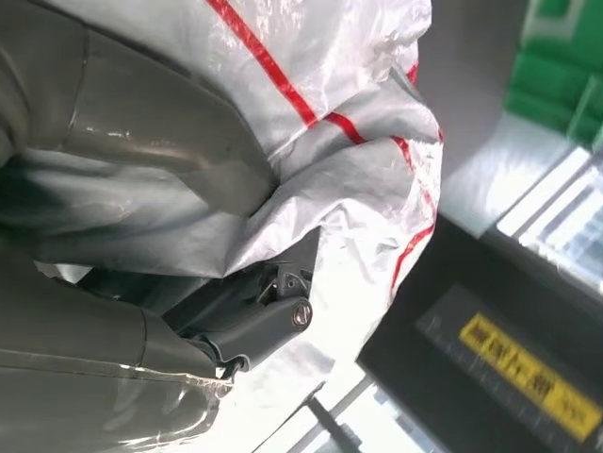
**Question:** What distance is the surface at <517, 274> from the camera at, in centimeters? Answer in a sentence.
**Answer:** The distance from the camera to the surface at <517, 274> is 31.9 centimeters.

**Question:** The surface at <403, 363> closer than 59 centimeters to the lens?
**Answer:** Yes

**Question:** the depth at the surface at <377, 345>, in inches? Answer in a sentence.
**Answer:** From where the picture was taken, the surface at <377, 345> is about 12.2 inches away.

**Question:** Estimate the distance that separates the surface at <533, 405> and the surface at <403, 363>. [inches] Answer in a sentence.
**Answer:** From the surface at <533, 405> to the surface at <403, 363> it is 3.3 inches.

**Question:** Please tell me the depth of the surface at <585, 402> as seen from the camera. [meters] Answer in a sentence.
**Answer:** In this image, the depth of the surface at <585, 402> is roughly 0.269 meters.

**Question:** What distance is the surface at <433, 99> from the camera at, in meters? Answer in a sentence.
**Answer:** The surface at <433, 99> appears at a camera distance of 0.315 meters.

